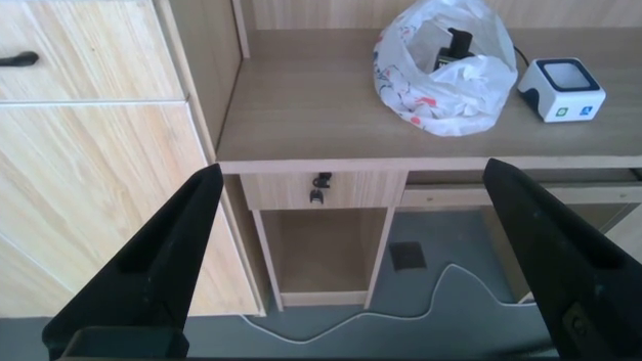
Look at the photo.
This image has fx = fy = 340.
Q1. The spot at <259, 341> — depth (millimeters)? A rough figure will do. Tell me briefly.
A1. Its depth is about 968 millimetres.

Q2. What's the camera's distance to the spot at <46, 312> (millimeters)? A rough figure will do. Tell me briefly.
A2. Estimated at 907 millimetres.

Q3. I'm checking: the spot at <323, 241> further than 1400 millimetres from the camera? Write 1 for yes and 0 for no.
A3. 0

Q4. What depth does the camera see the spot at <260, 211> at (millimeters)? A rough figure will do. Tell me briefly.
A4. That's 668 millimetres.

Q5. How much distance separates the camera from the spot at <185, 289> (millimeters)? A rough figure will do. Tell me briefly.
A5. It's about 99 millimetres away.

